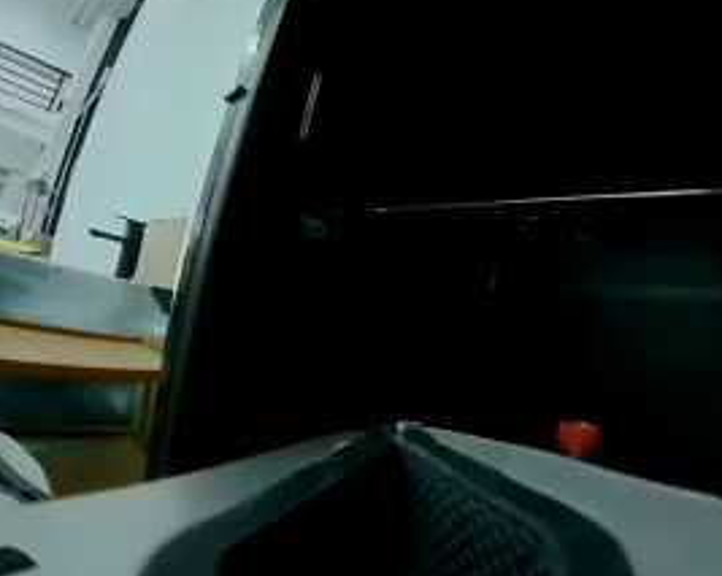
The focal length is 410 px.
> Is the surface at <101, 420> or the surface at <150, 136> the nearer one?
The surface at <101, 420>
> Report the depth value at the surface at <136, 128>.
About 1.73 metres
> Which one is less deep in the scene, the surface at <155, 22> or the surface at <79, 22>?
The surface at <155, 22>
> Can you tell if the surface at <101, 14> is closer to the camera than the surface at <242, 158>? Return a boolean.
False
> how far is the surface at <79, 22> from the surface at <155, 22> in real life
About 5.85 metres
